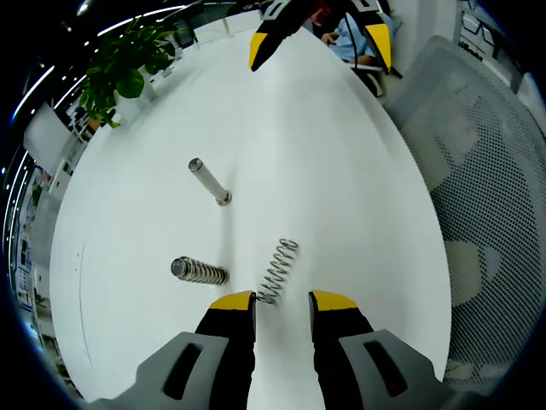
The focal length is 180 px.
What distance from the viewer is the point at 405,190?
0.150 m

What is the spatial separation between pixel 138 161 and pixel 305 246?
12.32 inches

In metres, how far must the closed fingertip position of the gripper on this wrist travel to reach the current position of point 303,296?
0.022

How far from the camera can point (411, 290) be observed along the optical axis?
0.366ft

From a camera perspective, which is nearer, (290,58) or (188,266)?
(188,266)

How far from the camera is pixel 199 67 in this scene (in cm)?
42.3

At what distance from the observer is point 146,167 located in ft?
0.750

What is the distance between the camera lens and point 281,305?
12.8 centimetres

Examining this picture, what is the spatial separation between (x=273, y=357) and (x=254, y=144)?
8.55 inches

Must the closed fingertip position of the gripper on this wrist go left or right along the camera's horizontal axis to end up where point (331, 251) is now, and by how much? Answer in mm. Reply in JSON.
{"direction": "right", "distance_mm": 38}

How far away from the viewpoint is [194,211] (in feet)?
0.580

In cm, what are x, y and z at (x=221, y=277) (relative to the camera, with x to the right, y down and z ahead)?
(-4.8, 5.6, 13.3)

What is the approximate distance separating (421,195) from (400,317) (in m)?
0.121

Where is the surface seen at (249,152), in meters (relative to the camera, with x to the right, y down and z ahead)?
(-0.035, -0.063, 0.198)

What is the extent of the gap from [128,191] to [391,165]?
37.0 cm

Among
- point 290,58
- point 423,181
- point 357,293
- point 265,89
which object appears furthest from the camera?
point 290,58

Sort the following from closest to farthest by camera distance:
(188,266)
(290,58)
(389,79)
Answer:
(188,266) → (290,58) → (389,79)

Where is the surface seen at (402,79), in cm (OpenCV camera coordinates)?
(17.6, -18.4, 16.6)

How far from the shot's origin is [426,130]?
158 mm

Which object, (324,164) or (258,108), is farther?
(258,108)

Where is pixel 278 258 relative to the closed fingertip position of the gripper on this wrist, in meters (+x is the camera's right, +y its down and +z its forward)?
(-0.005, -0.017, 0.028)

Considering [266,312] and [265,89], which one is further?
[265,89]

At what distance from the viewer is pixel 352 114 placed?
0.668ft

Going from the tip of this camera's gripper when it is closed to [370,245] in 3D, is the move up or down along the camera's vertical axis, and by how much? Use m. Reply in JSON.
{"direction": "up", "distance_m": 0.027}

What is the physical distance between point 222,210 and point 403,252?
173mm

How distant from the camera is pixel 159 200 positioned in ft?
0.632

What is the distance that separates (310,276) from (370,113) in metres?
0.221
